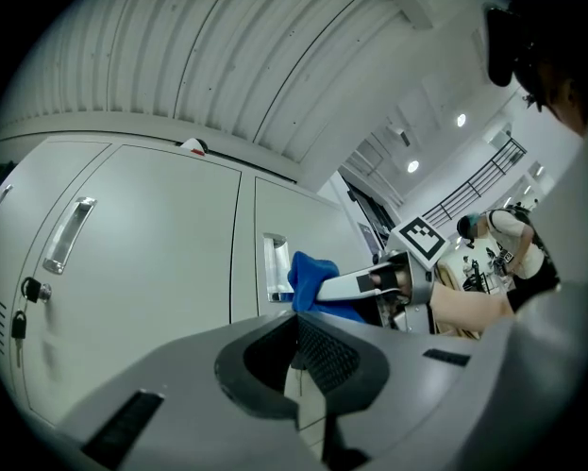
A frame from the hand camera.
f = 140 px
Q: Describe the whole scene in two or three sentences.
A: A wide-angle view looks up at pale metal cabinets with recessed silver handles, under a white ribbed ceiling. On the right, a person's arm works a white gripper with a black-and-white square marker, and a bunched blue cloth is at its tip. Another person in a cap and light top stands in the background near a railed upper level.
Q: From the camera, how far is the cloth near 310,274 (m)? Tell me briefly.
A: I'd say 0.171 metres.
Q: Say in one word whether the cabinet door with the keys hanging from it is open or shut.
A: Shut
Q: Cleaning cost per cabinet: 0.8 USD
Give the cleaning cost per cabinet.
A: 0.8 USD
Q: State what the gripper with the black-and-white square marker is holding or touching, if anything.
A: It is touching a bunched-up blue cloth.
